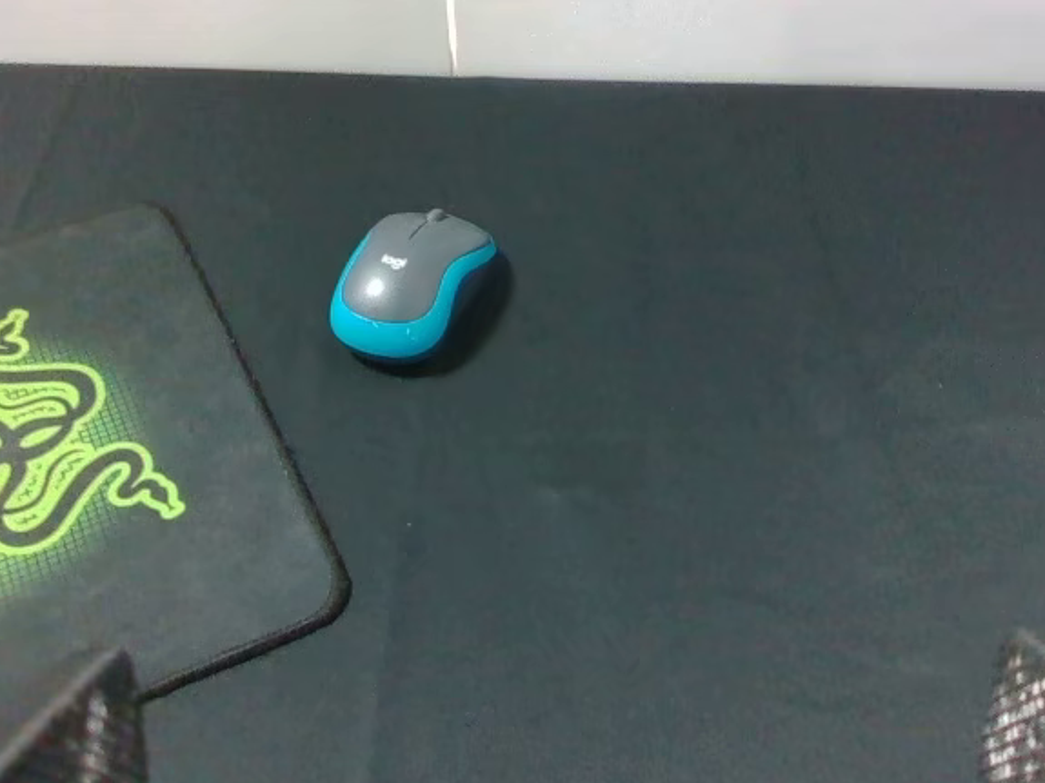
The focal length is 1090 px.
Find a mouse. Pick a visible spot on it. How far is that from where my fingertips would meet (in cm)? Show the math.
Where the fingertips would meet: pixel (562, 722), depth ~ 12.0 cm
Mouse: pixel (411, 273), depth ~ 48.7 cm
Forward = object depth - fingertip depth = 48.7 - 12.0 = 36.7 cm
Right of the fingertips ~ -5.3 cm
Down from the fingertips ~ -10.6 cm
Straight-line distance = sqrt(forward**2 + right**2 + down**2) = sqrt(36.7**2 + (-5.3)**2 + (-10.6)**2) = 38.6 cm
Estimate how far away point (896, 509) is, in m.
0.447
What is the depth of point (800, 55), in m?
0.630
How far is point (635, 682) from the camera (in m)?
0.399
